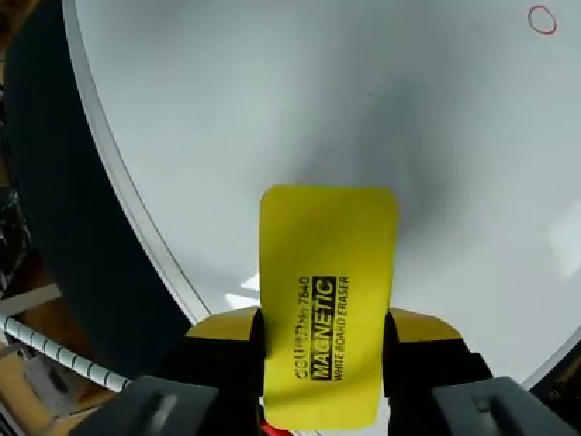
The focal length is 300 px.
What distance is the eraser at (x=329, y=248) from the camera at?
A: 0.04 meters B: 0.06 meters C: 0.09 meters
C
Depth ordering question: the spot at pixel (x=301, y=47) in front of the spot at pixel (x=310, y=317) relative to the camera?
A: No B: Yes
A
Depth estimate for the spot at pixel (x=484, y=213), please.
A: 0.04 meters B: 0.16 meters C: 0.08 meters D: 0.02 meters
B
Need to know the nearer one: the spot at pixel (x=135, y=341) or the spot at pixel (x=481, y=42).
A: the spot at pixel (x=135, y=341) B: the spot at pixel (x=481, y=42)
B
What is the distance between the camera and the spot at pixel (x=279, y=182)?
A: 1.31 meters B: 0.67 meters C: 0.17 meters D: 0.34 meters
C
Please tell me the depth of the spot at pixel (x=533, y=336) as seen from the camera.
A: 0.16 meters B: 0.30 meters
A
